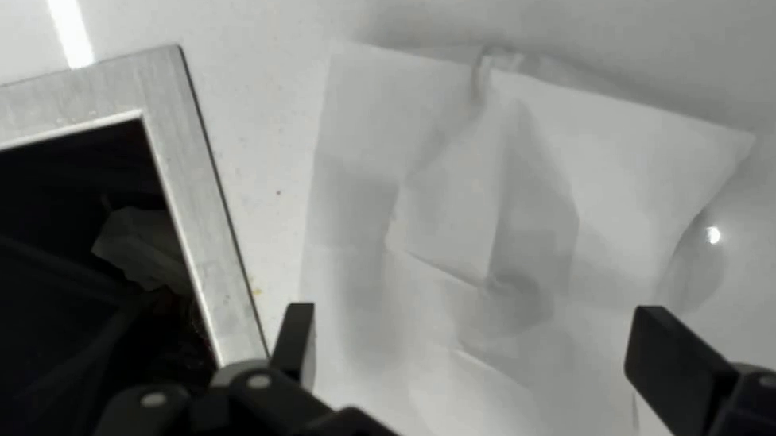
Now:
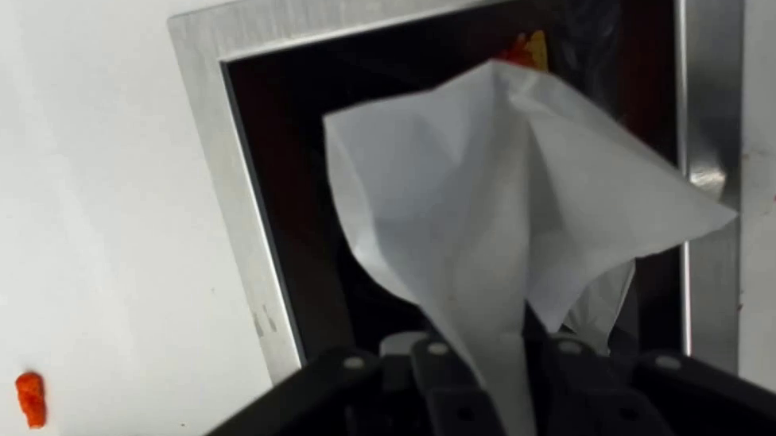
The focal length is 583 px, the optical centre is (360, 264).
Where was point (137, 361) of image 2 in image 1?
out of view
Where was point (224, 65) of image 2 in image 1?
out of view
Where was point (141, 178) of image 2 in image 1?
out of view
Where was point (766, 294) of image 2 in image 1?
hidden
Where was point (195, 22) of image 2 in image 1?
out of view
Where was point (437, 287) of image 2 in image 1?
moved
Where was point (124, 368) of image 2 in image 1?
out of view
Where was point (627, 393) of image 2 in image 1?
on the gripper
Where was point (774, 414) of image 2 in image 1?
on the gripper
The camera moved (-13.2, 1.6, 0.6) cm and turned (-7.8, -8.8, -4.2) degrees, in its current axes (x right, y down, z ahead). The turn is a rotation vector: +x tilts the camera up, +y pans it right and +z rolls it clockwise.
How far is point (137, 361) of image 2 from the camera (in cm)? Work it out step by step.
Match in image 1: out of view, so can't triangulate
Estimated depth ≈ 27.6 cm
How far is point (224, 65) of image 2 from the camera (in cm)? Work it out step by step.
Match in image 1: out of view, so can't triangulate
Estimated depth ≈ 21.3 cm
